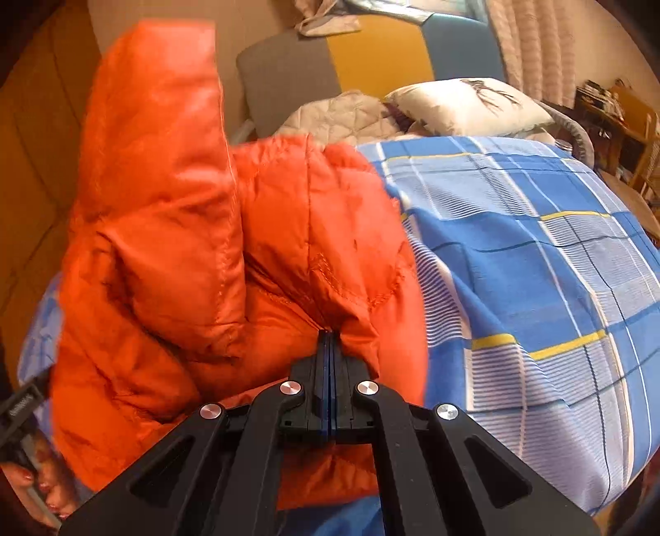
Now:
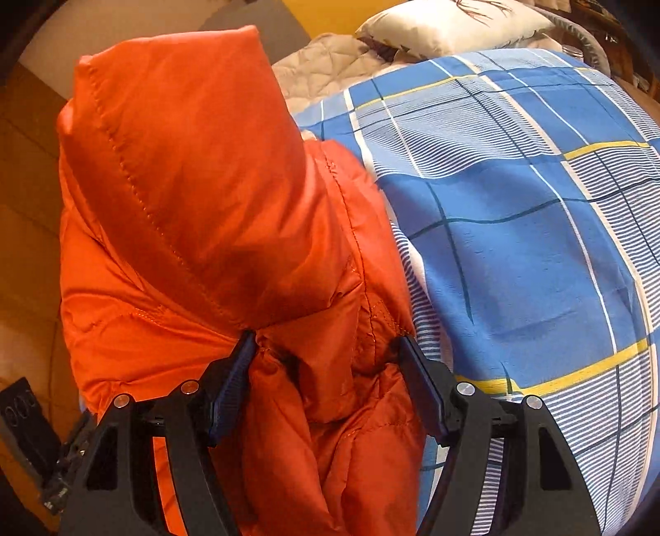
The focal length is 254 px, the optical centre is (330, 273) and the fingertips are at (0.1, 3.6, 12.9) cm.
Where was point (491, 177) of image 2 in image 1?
[488, 223]
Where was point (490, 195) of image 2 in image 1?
[486, 234]
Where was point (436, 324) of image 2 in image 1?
[455, 305]
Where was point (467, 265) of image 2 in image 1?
[472, 272]
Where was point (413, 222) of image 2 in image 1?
[433, 240]
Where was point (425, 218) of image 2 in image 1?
[441, 239]
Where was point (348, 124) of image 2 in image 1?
[380, 170]
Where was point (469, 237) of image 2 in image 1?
[470, 257]
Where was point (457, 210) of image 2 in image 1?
[463, 239]
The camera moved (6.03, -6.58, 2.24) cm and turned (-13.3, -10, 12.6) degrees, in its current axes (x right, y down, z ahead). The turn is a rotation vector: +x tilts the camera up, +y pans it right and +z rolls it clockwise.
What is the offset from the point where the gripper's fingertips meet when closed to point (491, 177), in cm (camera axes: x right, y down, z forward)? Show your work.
In image 1: (488, 223)
Lens distortion: large, but it mostly cancels out here
Corrected for the turn = (488, 223) rotated by (13.3, 10, -12.6) degrees = (553, 96)
Disparity in y = 96 − 177 = -81 px
Pixels from centre = 96 − 273 = -177 px
Depth = (focal length × move down − pixels from centre × move ahead) / disparity = (254 × (-6.58) − (-177) × 2.24) / (-81) = (-1671.32 − (-396.48)) / (-81) = -1274.84 / (-81) = 15.7 cm
Right of the camera ≈ 12.5 cm
Down from the camera ≈ -7.5 cm
Offset = (right, down, depth) − fingertips = (12.5, -7.5, 15.7) − (0.1, 3.6, 12.9) = (12.4, -11.1, 2.8) cm
Is that point where the fingertips would close? no
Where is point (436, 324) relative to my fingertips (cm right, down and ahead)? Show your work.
In image 1: (455, 305)
Lens distortion: small
Corrected for the turn = (455, 305) rotated by (13.3, 10, -12.6) degrees = (515, 209)
Disparity in y = 209 − 324 = -115 px
Pixels from centre = 209 − 273 = -64 px
Depth = (focal length × move down − pixels from centre × move ahead) / disparity = (254 × (-6.58) − (-64) × 2.24) / (-115) = (-1671.32 − (-143.36)) / (-115) = -1527.96 / (-115) = 13.3 cm
Right of the camera ≈ 6.0 cm
Down from the camera ≈ 2.9 cm
Offset = (right, down, depth) − fingertips = (6.0, 2.9, 13.3) − (0.1, 3.6, 12.9) = (5.9, -0.7, 0.4) cm
Is that point where the fingertips would close? no
